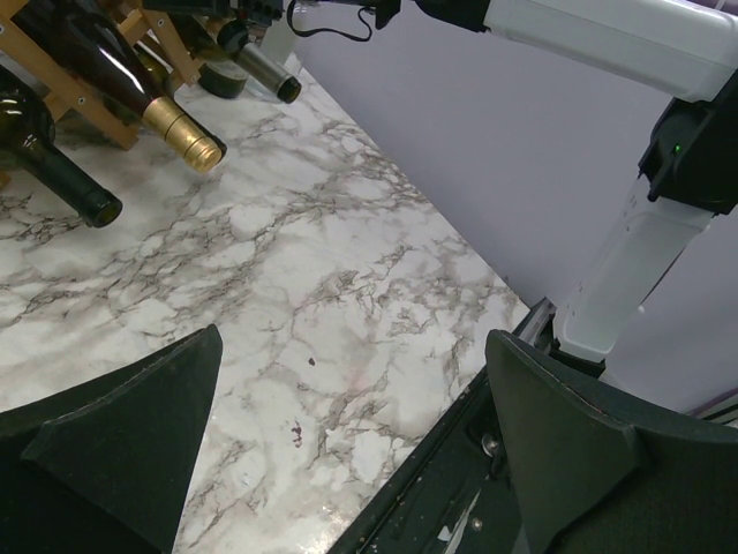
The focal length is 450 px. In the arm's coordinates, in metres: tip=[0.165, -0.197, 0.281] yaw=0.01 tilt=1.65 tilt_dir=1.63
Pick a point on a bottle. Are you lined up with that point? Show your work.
Bottle: pixel (27, 121)
Where the gripper would land, going straight down: (162, 547)
Offset right in the picture ≈ -0.206 m
Offset up in the picture ≈ 0.244 m
Picture right, in the arm's axes = (cos(yaw), sin(yaw)) = (cos(0.01), sin(0.01)) = (1.000, 0.010)
Picture up, in the arm's axes = (-sin(yaw), cos(yaw)) = (-0.010, 1.000)
Move = offset right * picture right + offset up * picture up = -0.206 * (1.000, 0.010) + 0.244 * (-0.010, 1.000) = (-0.208, 0.242) m
New position = tip + move = (0.165, -0.197) + (-0.208, 0.242) = (-0.043, 0.045) m
Length of the move = sqrt((-0.208)^2 + 0.242^2) = 0.319 m
Lined up (within 0.02 m)? 0.319 >= 0.02, so no
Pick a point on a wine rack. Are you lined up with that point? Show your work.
Wine rack: pixel (67, 95)
Where the gripper would land, going straight down: (162, 547)
Offset right in the picture ≈ -0.201 m
Offset up in the picture ≈ 0.300 m
Picture right, in the arm's axes = (cos(yaw), sin(yaw)) = (cos(0.01), sin(0.01)) = (1.000, 0.010)
Picture up, in the arm's axes = (-sin(yaw), cos(yaw)) = (-0.010, 1.000)
Move = offset right * picture right + offset up * picture up = -0.201 * (1.000, 0.010) + 0.300 * (-0.010, 1.000) = (-0.204, 0.298) m
New position = tip + move = (0.165, -0.197) + (-0.204, 0.298) = (-0.039, 0.101) m
Length of the move = sqrt((-0.204)^2 + 0.298^2) = 0.361 m
Lined up (within 0.02 m)? 0.361 >= 0.02, so no
